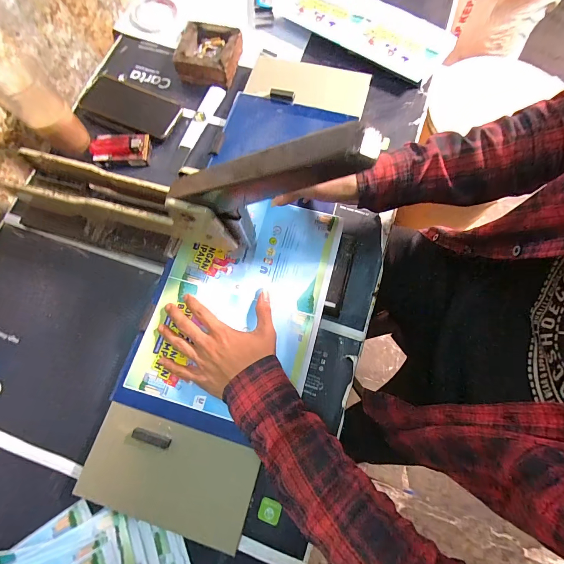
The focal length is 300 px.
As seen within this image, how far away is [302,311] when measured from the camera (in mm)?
407

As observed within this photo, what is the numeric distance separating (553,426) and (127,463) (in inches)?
17.39

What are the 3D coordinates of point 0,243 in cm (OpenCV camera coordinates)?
(-45.0, -6.2, 48.2)

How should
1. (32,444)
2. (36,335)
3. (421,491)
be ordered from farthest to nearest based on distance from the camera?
(421,491) > (36,335) > (32,444)

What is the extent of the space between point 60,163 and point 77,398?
1.065 ft

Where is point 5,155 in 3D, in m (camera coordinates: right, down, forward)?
(-0.442, -0.202, 0.481)

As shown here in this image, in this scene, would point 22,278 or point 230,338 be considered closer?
point 230,338

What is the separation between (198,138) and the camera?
521mm

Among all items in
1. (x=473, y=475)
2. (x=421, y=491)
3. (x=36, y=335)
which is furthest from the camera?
(x=421, y=491)

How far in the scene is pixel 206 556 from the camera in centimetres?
35.8

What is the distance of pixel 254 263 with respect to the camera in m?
0.422

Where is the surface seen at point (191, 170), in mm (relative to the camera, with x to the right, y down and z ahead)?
(-95, -118, 318)

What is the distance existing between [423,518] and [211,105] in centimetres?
137.7

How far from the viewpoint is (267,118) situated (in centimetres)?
49.3

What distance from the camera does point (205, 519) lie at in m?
0.349

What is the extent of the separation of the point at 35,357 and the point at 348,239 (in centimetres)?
48.4

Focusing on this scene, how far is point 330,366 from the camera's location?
0.409m

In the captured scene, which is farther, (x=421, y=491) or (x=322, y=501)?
(x=421, y=491)

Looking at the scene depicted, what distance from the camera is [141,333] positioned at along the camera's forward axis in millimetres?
401

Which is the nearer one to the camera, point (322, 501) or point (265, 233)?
point (322, 501)

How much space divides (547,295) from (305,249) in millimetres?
287

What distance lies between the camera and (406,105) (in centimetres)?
52.6

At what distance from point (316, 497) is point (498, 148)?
1.276 feet
